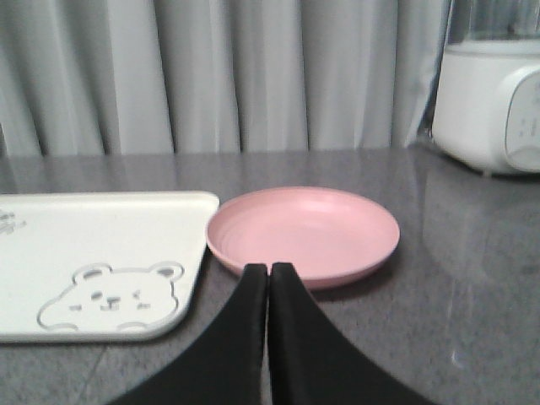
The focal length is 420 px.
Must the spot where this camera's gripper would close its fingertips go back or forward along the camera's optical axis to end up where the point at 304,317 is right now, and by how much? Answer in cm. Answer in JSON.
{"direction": "back", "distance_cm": 3.4}

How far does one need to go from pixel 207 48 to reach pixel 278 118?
174 mm

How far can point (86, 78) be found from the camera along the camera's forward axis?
0.749m

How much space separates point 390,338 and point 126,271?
0.803 ft

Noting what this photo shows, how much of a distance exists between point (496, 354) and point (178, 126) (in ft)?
2.085

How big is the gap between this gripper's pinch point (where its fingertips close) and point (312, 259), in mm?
294

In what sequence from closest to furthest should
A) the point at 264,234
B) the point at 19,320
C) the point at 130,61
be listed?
1. the point at 19,320
2. the point at 264,234
3. the point at 130,61

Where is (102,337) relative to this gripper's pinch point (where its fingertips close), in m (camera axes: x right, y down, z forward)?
(-0.127, 0.082, 0.198)

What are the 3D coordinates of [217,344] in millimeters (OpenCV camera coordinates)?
(-10, 28, 76)

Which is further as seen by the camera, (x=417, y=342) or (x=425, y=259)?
(x=425, y=259)

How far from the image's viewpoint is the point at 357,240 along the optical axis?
1.431 ft

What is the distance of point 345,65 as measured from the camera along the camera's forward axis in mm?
748

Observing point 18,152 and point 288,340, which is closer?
point 288,340

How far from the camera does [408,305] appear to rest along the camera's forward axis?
0.352 metres

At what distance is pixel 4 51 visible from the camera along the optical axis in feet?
2.382

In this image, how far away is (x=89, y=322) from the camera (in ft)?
1.100

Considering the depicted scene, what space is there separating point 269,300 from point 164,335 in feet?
0.835

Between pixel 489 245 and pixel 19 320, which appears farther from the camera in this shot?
pixel 489 245

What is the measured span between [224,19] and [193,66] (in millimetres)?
99

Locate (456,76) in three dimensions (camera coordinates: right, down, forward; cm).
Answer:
(28.0, -17.2, 63.8)

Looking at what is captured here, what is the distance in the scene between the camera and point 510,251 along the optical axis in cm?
42.6

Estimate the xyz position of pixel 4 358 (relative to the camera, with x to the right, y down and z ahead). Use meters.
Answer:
(-0.195, 0.124, 0.308)

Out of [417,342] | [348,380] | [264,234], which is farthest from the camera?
[264,234]

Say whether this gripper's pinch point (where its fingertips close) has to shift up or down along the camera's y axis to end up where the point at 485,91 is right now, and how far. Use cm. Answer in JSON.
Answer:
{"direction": "up", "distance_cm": 16.5}

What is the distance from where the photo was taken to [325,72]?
2.476 ft

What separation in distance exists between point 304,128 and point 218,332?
717mm

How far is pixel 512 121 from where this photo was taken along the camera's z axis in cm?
55.6
